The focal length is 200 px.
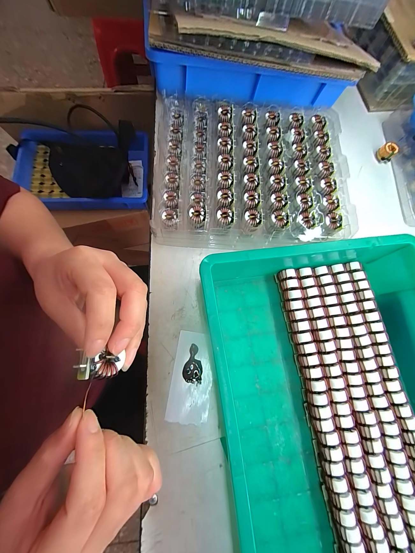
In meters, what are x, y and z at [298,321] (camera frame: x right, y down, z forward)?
(0.125, 0.062, 0.281)

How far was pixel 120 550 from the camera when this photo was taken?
0.775 metres

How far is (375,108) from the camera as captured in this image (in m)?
0.439

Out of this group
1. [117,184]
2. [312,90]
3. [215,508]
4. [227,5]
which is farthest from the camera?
[117,184]

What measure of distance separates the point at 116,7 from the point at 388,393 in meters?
0.925

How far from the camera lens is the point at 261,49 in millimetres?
306

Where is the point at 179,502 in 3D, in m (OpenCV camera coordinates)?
(-0.034, 0.273, 0.245)

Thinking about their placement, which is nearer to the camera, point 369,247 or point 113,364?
point 113,364

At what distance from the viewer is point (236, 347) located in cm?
29.1

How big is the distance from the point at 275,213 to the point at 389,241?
0.149 m

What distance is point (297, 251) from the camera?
25.2cm

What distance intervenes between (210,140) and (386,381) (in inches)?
17.39

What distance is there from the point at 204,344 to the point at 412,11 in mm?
764

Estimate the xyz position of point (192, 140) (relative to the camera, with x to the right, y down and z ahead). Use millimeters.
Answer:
(-26, -226, 339)

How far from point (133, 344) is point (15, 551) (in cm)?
11.0

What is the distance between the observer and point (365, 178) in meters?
0.402

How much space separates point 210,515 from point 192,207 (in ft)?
1.278

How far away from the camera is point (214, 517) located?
0.243 meters

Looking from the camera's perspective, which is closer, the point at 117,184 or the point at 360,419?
the point at 360,419

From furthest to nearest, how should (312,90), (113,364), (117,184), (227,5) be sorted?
(117,184)
(312,90)
(227,5)
(113,364)

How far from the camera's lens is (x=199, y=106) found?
0.352 metres

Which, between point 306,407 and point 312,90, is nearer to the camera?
point 306,407

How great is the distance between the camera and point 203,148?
342 mm
